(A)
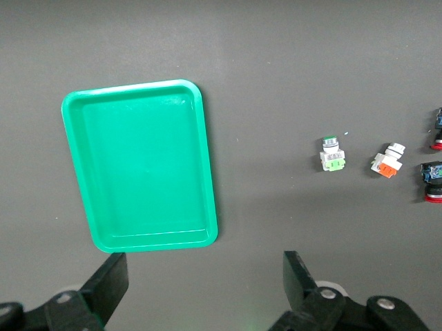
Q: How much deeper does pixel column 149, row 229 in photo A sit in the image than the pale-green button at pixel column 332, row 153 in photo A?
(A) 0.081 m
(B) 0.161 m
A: A
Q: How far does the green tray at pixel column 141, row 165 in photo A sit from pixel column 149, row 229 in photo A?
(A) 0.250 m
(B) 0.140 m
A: B
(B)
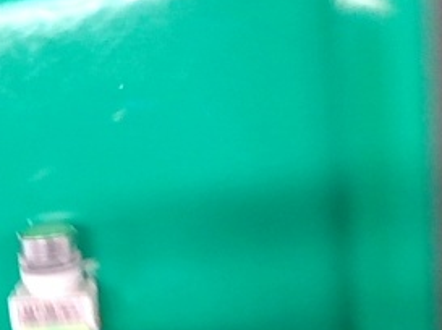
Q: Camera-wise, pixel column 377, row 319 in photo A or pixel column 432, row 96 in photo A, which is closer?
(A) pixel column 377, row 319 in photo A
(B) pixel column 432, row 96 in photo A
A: A
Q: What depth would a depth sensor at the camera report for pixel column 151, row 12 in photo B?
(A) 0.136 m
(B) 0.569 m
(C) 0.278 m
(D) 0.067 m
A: C
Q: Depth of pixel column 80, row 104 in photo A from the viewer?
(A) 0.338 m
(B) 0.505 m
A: B
